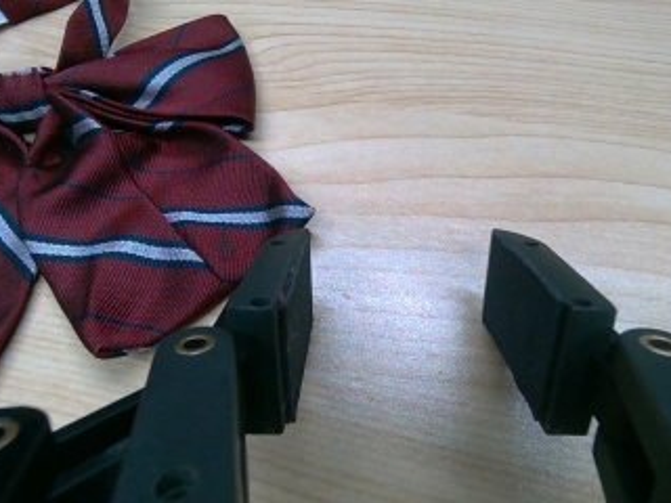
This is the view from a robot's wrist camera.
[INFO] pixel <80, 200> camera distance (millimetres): 123
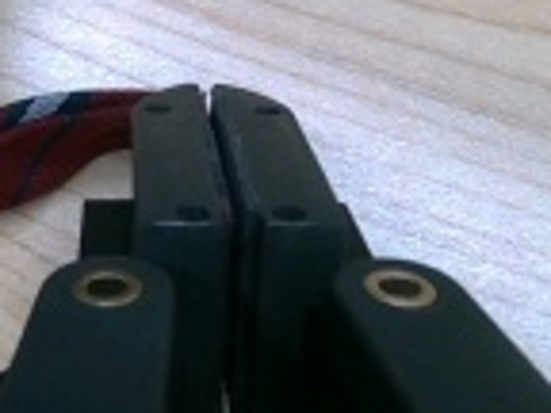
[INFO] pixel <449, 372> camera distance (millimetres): 64
